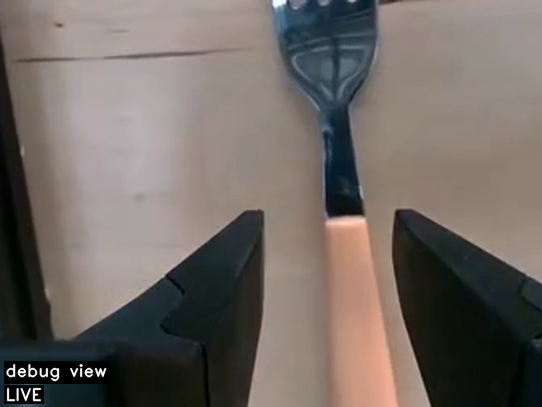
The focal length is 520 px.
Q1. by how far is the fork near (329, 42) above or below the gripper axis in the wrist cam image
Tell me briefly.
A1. Go 3.6 centimetres up.

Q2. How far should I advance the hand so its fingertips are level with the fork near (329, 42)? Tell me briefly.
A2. 2.4 centimetres ahead.

